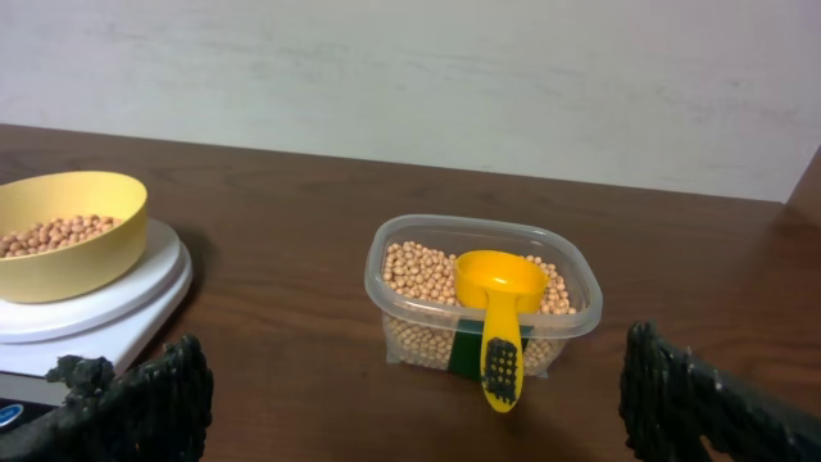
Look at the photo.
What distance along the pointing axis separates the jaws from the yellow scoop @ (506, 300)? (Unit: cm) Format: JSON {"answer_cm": 14.3}
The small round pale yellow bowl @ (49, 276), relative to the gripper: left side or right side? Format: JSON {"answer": "left"}
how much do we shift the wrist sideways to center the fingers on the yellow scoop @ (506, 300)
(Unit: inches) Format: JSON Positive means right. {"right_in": 2.4}
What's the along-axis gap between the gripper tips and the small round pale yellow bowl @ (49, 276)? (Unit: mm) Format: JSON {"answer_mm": 143}
